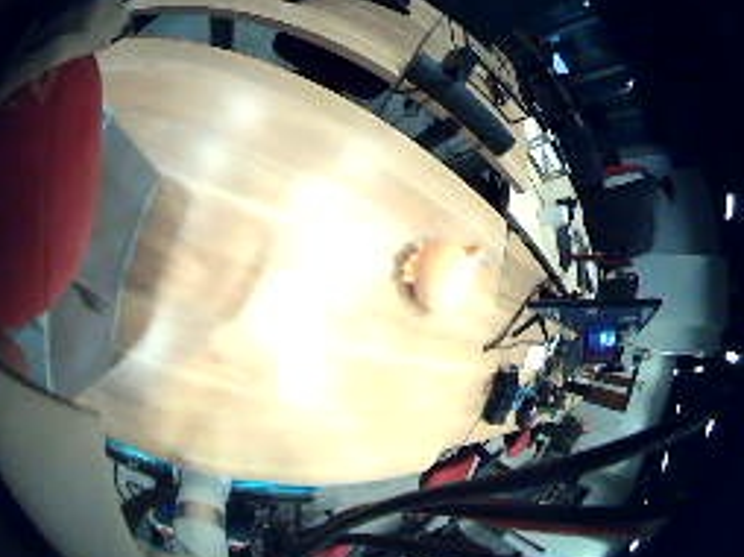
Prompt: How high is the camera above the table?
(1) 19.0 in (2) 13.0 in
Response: 2

